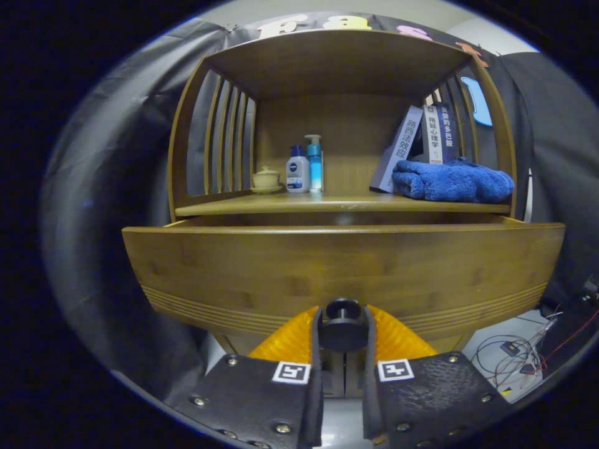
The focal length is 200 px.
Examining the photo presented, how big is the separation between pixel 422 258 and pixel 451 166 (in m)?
0.184

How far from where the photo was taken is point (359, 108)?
0.523 m

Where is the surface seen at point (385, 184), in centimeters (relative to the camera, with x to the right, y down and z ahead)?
(18.2, -10.1, 40.7)

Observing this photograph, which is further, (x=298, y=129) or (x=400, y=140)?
(x=298, y=129)

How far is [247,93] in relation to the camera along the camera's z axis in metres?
0.479

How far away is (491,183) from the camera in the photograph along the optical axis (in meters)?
0.182

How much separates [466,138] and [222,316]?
1.795 ft

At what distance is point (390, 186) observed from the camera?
1.315ft

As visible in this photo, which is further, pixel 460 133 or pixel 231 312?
pixel 460 133

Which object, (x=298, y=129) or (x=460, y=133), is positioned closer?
(x=460, y=133)

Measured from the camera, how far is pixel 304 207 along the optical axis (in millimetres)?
249

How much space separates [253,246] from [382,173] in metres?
0.381

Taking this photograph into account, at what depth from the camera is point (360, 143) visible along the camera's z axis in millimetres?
551

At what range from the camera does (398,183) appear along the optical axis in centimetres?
32.4

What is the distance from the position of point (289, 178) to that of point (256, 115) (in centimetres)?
30.0

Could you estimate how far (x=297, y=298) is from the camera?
15.6cm

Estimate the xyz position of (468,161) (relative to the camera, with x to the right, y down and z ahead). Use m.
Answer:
(0.335, -0.158, 0.295)

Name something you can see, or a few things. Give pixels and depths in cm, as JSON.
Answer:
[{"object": "folded blue towel", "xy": [452, 181], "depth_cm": 20.5}, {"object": "blue pump bottle", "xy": [314, 163], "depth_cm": 52.3}, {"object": "small lidded cup", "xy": [266, 179], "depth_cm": 52.3}, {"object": "wooden cabinet", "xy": [339, 125], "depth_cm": 55.0}, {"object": "drawer", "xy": [339, 268], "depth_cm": 14.6}, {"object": "countertop", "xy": [339, 202], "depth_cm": 24.3}]
